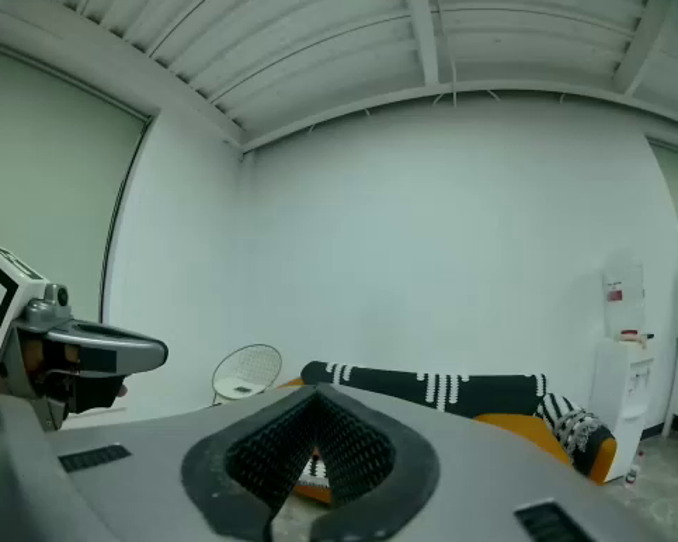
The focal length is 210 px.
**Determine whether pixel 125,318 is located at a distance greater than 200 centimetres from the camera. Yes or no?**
no

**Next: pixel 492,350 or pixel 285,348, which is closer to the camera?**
pixel 492,350

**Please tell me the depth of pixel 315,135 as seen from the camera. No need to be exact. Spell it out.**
one hundred eighty-seven centimetres

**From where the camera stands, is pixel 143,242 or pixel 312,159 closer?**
pixel 143,242

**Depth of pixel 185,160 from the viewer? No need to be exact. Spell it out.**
one hundred forty-eight centimetres

